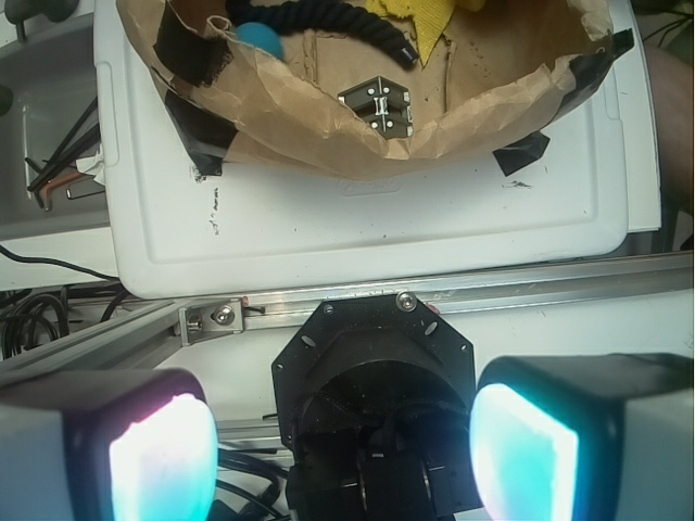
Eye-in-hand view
In camera coordinates, pixel x=485, y=220 has a depth of 0.285 m.
In camera coordinates, pixel x=193, y=238 has a depth of 0.294 m.
In camera coordinates, pixel x=298, y=269 has a depth of 0.290 m.
In camera coordinates, pixel x=580, y=341 has a depth of 0.294 m.
In camera coordinates, pixel x=602, y=107 has a depth of 0.282 m.
